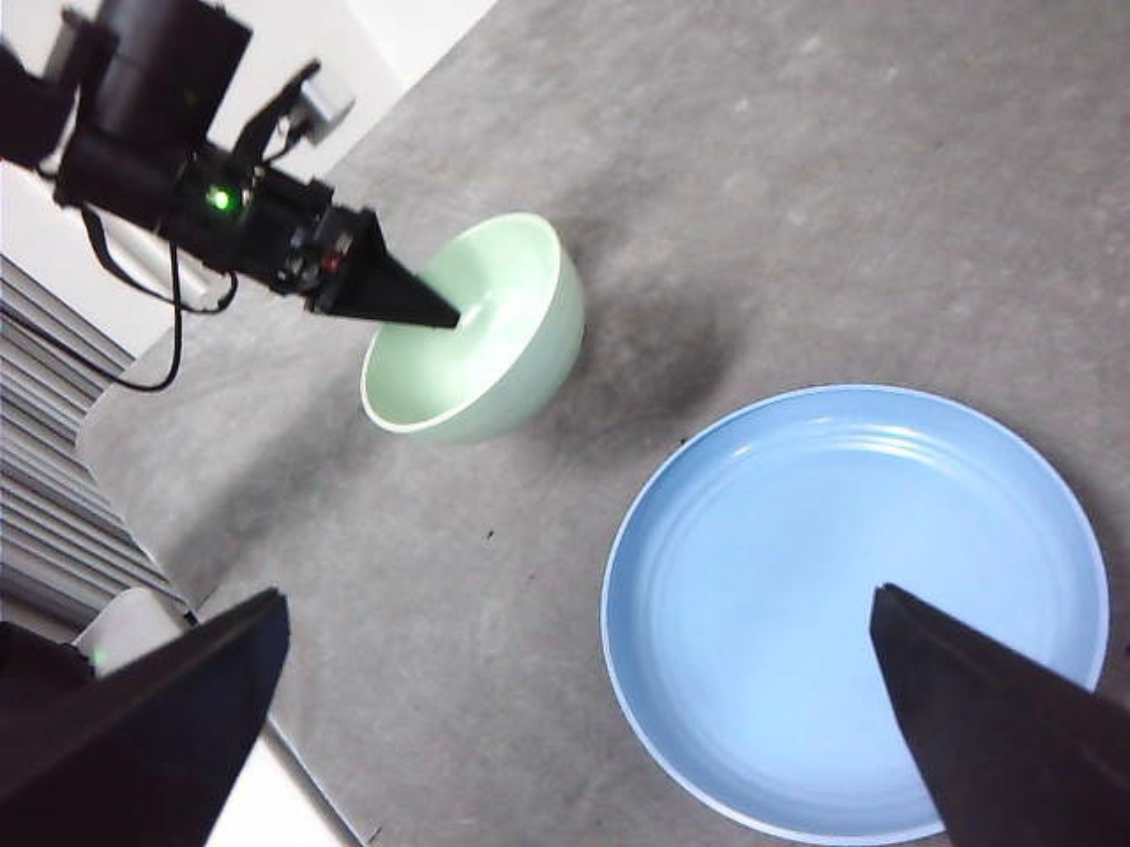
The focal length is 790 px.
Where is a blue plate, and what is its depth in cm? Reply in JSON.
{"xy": [821, 494], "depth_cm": 37.3}
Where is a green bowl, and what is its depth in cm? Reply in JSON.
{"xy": [504, 300], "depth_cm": 46.5}
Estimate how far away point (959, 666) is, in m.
0.097
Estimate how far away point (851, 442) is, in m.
0.379
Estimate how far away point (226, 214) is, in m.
0.372
